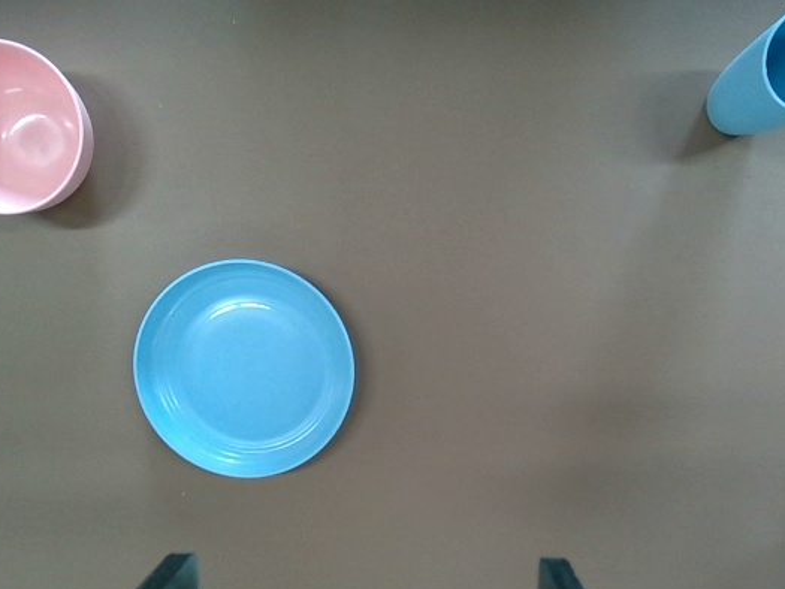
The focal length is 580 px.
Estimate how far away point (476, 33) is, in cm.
50.6
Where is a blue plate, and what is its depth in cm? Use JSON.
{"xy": [244, 369], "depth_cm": 53.5}
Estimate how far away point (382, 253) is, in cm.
52.8
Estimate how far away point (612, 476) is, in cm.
55.4
